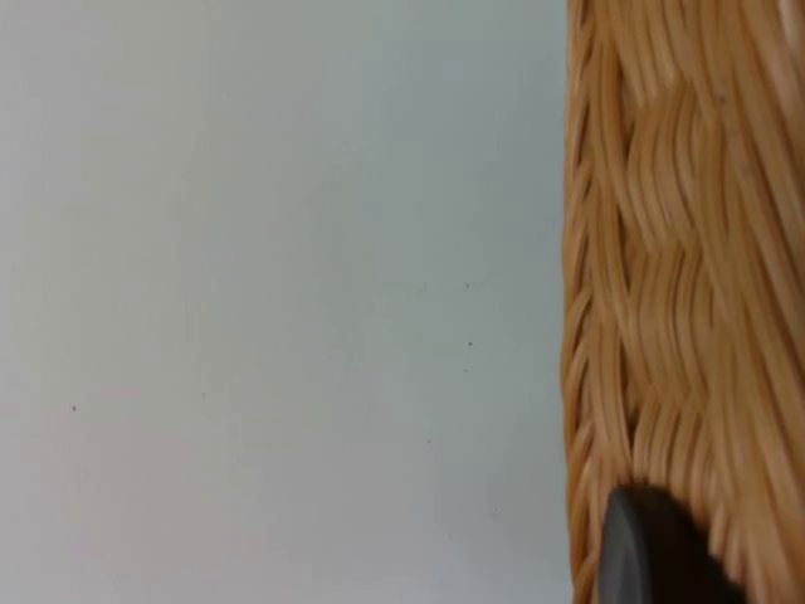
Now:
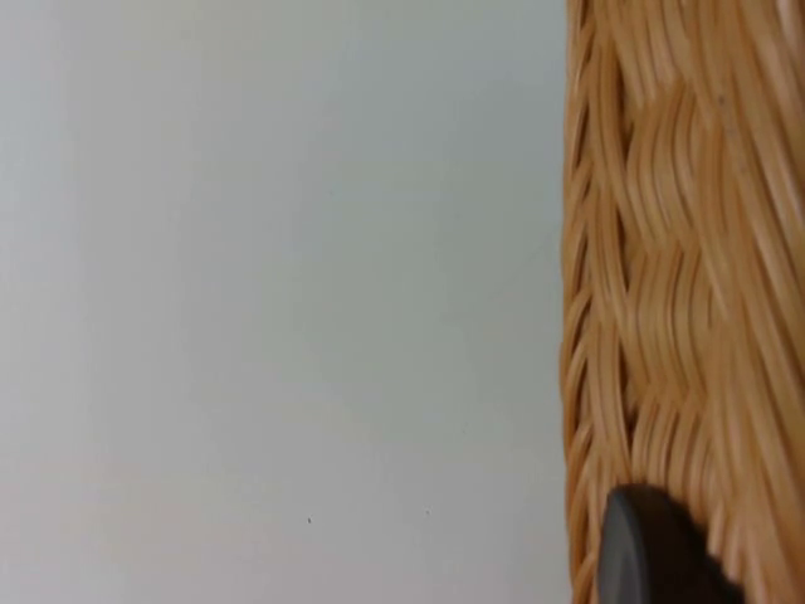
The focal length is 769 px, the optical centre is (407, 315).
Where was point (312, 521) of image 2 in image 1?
[81, 411]
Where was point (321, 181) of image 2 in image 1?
[71, 55]
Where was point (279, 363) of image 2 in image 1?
[33, 250]
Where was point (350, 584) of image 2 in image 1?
[126, 470]
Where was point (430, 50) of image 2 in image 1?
out of view
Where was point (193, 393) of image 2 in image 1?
out of view
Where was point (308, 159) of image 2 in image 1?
[55, 30]
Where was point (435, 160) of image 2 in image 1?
[202, 35]
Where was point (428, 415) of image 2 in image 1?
[204, 301]
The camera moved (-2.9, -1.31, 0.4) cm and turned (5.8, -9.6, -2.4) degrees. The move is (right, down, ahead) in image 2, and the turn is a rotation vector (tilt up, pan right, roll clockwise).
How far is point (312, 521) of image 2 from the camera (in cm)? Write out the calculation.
In image 1: (81, 411)
Lens distortion: small
Corrected for the turn = (81, 411) rotated by (-5.8, 9.6, 2.4) degrees = (215, 473)
Disparity in x = 215 − 312 = -97 px
Pixels from centre = 215 − 407 = -192 px
Depth = (focal length × move right − pixels from centre × move ahead) / disparity = (769 × (-2.9) − (-192) × 0.4) / (-97) = (-2230.1 − (-76.8)) / (-97) = -2153.3 / (-97) = 22.2 cm
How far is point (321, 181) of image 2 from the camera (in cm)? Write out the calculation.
In image 1: (71, 55)
Lens distortion: small
Corrected for the turn = (71, 55) rotated by (-5.8, 9.6, 2.4) degrees = (231, 141)
Disparity in x = 231 − 321 = -90 px
Pixels from centre = 231 − 407 = -176 px
Depth = (focal length × move right − pixels from centre × move ahead) / disparity = (769 × (-2.9) − (-176) × 0.4) / (-90) = (-2230.1 − (-70.4)) / (-90) = -2159.7 / (-90) = 24.0 cm
